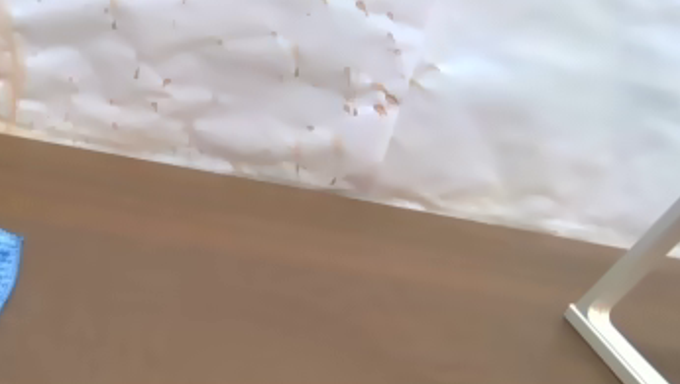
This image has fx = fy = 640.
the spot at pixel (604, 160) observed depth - 752mm.
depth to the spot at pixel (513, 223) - 752mm.
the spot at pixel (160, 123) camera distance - 588mm.
